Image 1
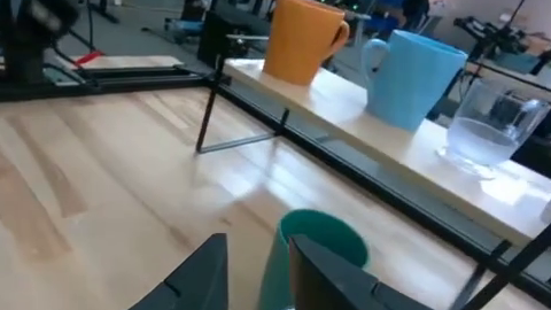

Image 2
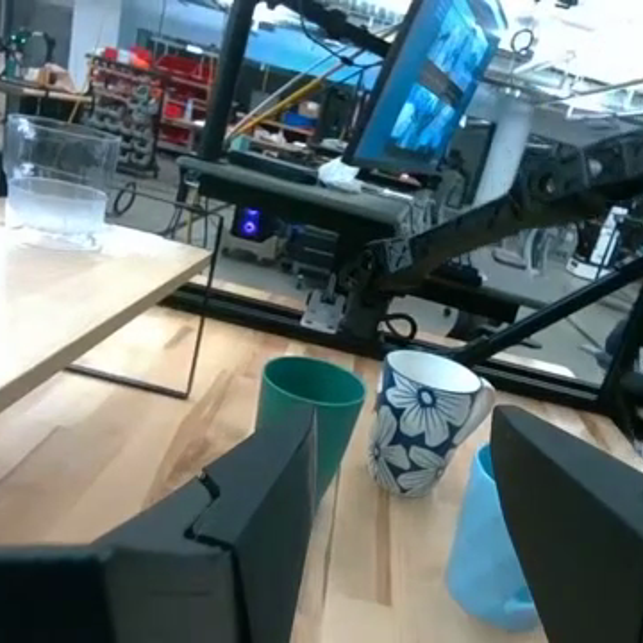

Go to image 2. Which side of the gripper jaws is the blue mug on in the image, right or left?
right
